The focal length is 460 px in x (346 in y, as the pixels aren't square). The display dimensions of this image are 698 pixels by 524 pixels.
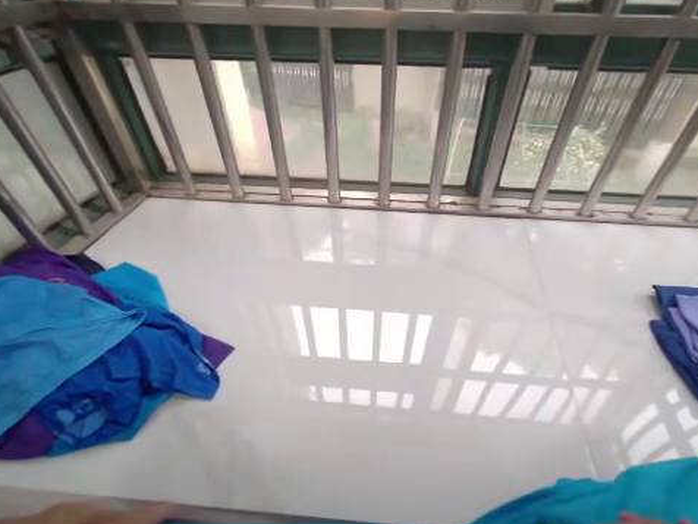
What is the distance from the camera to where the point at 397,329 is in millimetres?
1324

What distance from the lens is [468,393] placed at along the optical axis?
190.8 centimetres

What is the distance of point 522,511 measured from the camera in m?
0.41

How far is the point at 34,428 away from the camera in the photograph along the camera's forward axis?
50.6cm

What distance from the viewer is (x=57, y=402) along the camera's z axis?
1.679 feet

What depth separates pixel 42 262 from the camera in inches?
28.52

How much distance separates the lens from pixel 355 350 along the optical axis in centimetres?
148.4
